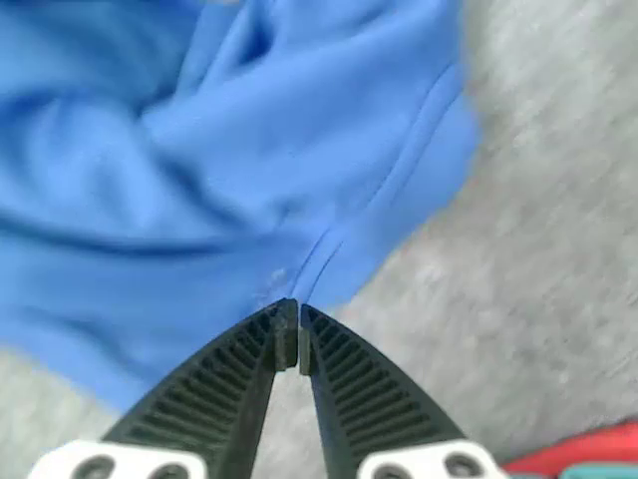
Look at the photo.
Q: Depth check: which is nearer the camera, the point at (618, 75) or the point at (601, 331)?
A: That would be the point at (618, 75).
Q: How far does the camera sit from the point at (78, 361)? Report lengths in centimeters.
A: The camera is 19.6 centimetres from the point at (78, 361).
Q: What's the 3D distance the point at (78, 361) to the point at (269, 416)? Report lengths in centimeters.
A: Straight line: 9.2 centimetres.
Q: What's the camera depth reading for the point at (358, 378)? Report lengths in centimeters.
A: Estimated at 10.1 centimetres.
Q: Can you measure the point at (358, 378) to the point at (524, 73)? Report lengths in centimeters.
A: Close to 13.2 centimetres.
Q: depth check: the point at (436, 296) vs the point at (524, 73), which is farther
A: It's the point at (436, 296).
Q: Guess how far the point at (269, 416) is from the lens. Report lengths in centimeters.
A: 22.7 centimetres, roughly.
